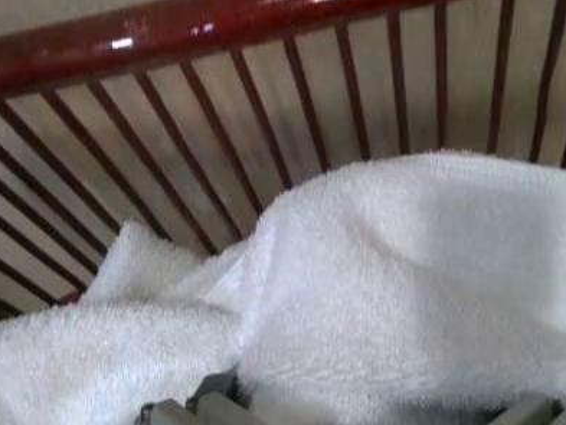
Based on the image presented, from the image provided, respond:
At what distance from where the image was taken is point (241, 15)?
0.580ft

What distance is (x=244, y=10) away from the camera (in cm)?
17.6

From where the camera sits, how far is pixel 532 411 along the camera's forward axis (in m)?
0.141

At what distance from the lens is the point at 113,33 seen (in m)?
0.187

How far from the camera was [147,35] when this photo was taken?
18.5 centimetres
